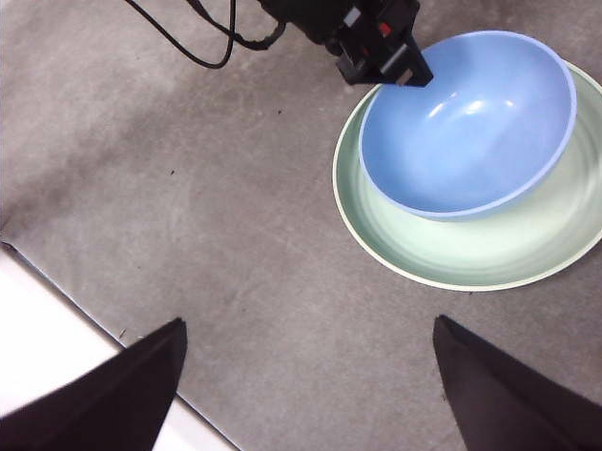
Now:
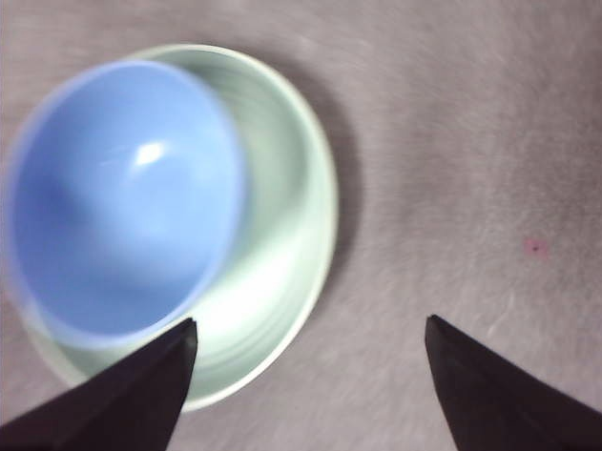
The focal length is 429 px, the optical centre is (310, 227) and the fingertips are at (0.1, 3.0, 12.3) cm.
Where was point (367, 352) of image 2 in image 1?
[588, 321]
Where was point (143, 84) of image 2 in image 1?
[516, 55]
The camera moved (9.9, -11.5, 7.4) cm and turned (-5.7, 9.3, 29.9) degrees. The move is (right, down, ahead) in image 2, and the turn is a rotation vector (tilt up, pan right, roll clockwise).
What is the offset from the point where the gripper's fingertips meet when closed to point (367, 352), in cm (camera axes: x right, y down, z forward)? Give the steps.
Match in image 1: (588, 321)
Lens distortion: small
Without the rotation = (588, 321) rotated by (5.7, -9.3, -29.9) degrees = (498, 152)
Parallax in y = 152 - 352 = -200 px
Pixels from centre = 152 - 227 = -75 px
Depth = (focal length · move down - pixels from centre · move ahead) / parallax = (429 · (-11.5) - (-75) · 7.4) / (-200) = (-4933.5 - (-555)) / (-200) = -4378.5 / (-200) = 21.9 cm
Right of the camera = (x - centre x) · depth / focal length = (367 - 310) · 21.9 / 429 = 2.9 cm
Down from the camera = (y - centre y) · depth / focal length = (352 - 227) · 21.9 / 429 = 6.4 cm
From the fingertips = (right, down, depth) - fingertips = (2.9, 6.4, 21.9) - (0.1, 3.0, 12.3) = (2.8, 3.4, 9.6) cm
Between the fingers? no
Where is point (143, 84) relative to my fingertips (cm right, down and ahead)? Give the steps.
Match in image 1: (516, 55)
Lens distortion: small
Without the rotation = (516, 55) rotated by (5.7, -9.3, -29.9) degrees = (325, -51)
Parallax in x = 325 - 143 = 182 px
Pixels from centre = 325 - 310 = 15 px
Depth = (focal length · move right - pixels from centre · move ahead) / parallax = (429 · 9.9 - 15 · 7.4) / 182 = (4247.1 - 111) / 182 = 4136.1 / 182 = 22.7 cm
Right of the camera ≈ -8.7 cm
Down from the camera ≈ -7.5 cm
From the fingertips = (right, down, depth) - fingertips = (-8.7, -7.5, 22.7) - (0.1, 3.0, 12.3) = (-8.8, -10.5, 10.4) cm
Between the fingers? no
